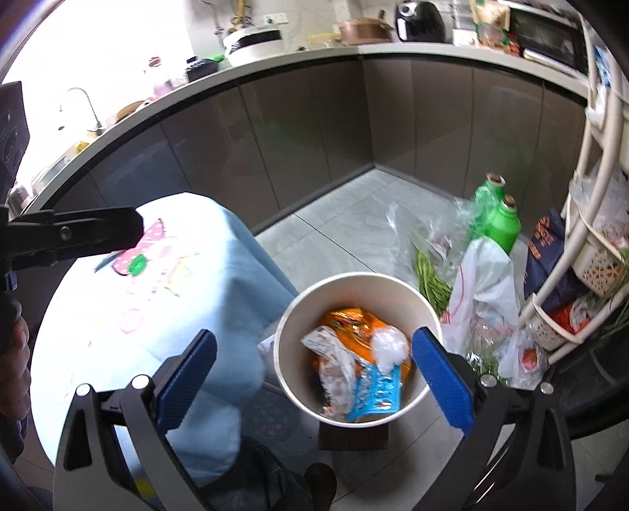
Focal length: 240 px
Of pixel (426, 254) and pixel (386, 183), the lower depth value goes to pixel (426, 254).
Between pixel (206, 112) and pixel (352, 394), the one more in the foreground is pixel (352, 394).
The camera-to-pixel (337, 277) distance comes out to 31.6cm.
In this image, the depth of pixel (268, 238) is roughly 115.1cm.
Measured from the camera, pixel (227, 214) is 33.3cm away.
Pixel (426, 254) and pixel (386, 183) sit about 62.2cm from each other.
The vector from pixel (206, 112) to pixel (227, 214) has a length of 69.1cm.
